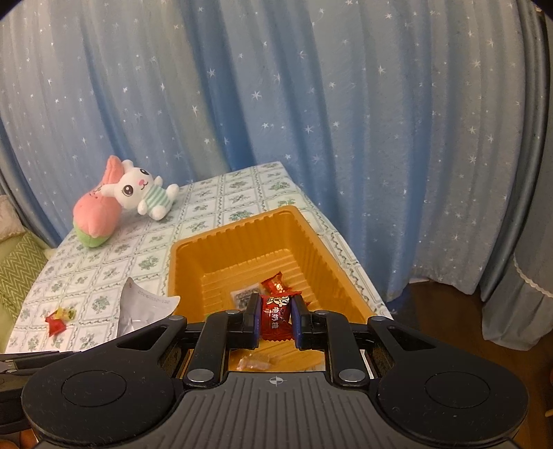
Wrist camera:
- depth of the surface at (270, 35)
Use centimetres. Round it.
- That's 55 centimetres.
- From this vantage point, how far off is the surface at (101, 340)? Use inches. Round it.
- Approximately 13 inches.
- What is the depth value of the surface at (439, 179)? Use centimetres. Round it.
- Close to 82 centimetres.
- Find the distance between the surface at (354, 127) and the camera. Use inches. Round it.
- Roughly 28 inches from the viewpoint.
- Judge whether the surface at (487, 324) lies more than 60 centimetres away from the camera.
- Yes
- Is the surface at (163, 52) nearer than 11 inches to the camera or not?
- No
